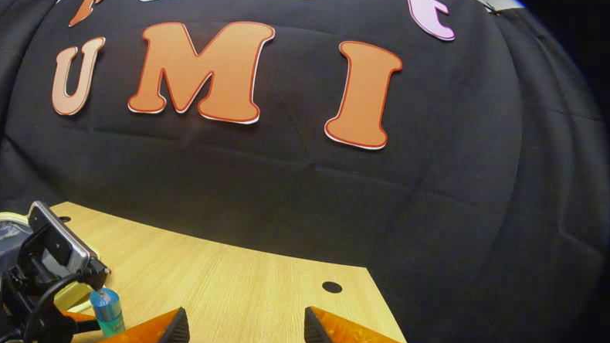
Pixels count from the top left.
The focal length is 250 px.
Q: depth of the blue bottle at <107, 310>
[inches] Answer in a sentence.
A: The blue bottle at <107, 310> sits about 6.5 in away.
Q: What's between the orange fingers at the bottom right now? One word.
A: nothing
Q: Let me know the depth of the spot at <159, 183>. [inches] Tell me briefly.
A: 22.6 in from the camera.
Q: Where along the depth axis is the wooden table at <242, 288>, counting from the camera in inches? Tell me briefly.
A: About 17.7 in from the camera.
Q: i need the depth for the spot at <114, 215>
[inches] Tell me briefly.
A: Somewhere near 23.3 in.
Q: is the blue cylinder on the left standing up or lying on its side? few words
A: standing upright
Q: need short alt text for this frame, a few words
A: Wooden table before black lettered backdrop
